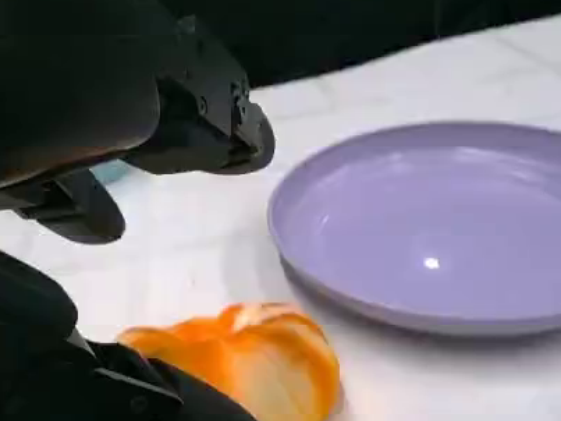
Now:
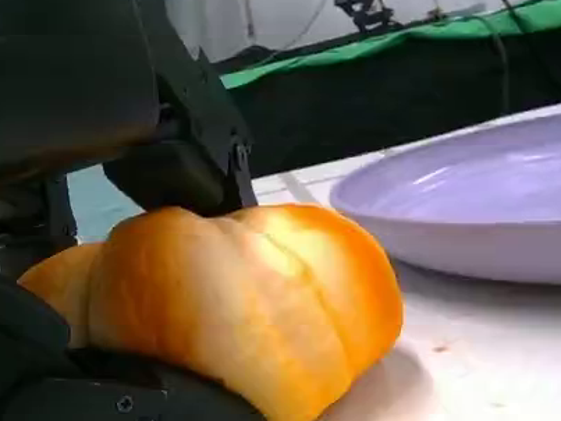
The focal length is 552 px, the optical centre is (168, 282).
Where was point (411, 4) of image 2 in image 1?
out of view
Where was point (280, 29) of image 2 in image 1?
out of view
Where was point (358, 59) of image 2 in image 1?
out of view
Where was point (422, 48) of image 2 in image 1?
out of view
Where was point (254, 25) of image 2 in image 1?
out of view
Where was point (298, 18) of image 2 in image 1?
out of view
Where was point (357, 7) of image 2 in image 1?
out of view
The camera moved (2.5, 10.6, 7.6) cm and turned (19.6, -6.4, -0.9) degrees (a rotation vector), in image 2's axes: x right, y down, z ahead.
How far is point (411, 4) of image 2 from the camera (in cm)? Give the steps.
Match in image 1: out of view, so can't triangulate
Depth ≈ 171.8 cm
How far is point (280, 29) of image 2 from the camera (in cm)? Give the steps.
Match in image 1: out of view, so can't triangulate
Depth ≈ 163.4 cm
